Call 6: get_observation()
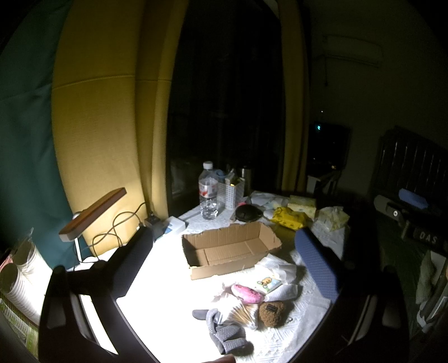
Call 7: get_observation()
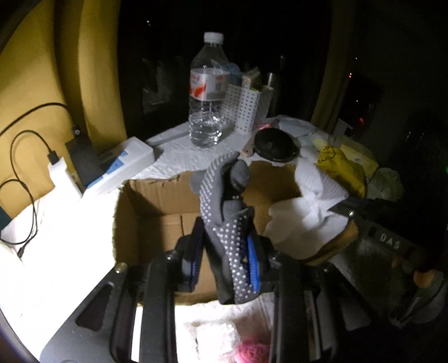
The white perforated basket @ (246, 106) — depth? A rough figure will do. Somewhere near 14 inches.
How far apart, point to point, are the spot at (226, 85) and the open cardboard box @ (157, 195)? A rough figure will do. About 9 inches.
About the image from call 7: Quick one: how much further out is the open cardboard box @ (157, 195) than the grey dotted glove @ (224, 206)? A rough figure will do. by 3 inches
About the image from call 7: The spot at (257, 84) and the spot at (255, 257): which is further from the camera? The spot at (257, 84) is more distant.
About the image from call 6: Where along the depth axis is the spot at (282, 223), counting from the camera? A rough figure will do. That's 23 inches.
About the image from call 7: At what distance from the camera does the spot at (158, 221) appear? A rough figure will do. The depth is 8 inches.
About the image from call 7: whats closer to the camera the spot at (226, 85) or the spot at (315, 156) The spot at (226, 85) sits closer.
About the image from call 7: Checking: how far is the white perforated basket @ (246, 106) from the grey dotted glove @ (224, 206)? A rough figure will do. Close to 12 inches.
